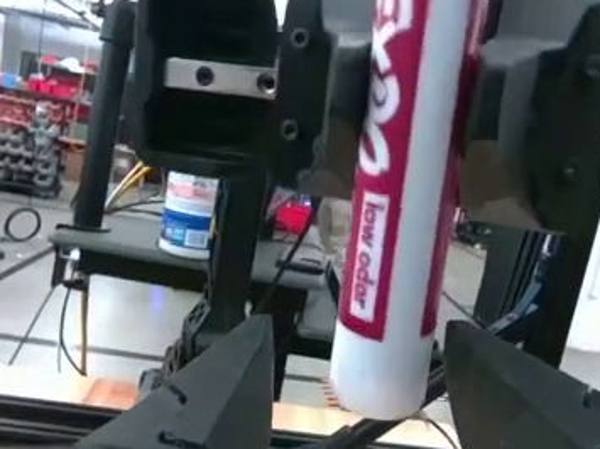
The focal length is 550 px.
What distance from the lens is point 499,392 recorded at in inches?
3.14

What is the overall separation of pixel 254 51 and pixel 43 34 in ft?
17.254

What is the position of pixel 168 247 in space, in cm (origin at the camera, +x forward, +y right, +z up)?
(89.0, -21.3, -3.8)

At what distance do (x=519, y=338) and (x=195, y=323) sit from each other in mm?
349

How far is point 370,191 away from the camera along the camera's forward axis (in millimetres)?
89

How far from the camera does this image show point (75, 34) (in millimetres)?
4765

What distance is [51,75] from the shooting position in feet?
15.738

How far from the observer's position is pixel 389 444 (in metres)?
0.654

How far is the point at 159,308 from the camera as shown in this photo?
328.0 cm

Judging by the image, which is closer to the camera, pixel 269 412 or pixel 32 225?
pixel 269 412

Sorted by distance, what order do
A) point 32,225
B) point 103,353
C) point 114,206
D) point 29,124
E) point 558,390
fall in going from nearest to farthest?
1. point 558,390
2. point 114,206
3. point 103,353
4. point 32,225
5. point 29,124

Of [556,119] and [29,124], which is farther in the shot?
[29,124]

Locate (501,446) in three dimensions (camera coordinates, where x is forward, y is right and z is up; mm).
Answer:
(80, 30, -33)

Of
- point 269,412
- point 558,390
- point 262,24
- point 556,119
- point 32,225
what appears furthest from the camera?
point 32,225

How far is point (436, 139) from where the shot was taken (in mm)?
84

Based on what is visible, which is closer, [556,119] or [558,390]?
[558,390]

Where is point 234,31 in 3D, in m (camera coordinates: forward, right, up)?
(0.180, -0.021, 0.062)

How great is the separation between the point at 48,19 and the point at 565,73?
5330mm

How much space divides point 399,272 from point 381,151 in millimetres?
20

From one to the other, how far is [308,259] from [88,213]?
1.283 feet

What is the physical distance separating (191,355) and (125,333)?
8.100 ft

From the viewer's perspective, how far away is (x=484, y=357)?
0.282 feet

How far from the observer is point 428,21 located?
79 millimetres
